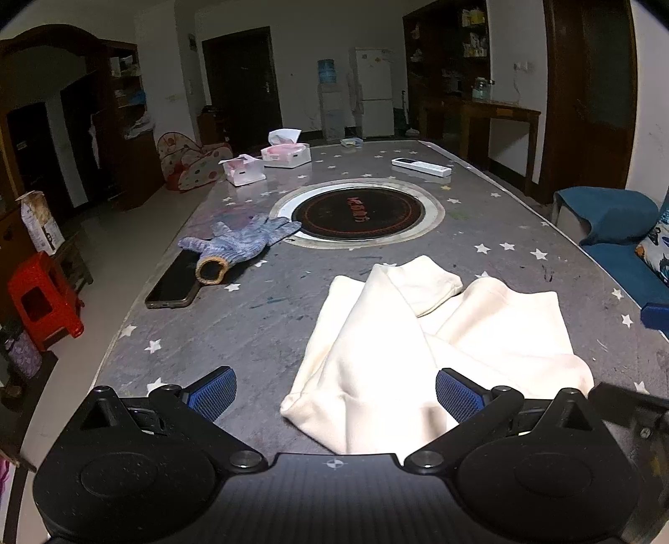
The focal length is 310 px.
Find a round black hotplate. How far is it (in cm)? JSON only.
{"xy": [361, 212], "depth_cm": 53.6}
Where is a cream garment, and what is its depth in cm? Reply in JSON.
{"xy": [384, 335], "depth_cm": 21.8}
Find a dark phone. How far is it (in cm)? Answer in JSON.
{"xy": [177, 288], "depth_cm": 37.9}
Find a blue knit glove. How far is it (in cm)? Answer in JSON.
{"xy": [259, 231], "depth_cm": 47.8}
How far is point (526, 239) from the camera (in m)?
0.414
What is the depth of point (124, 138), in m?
2.609
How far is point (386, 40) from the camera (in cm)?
352.6
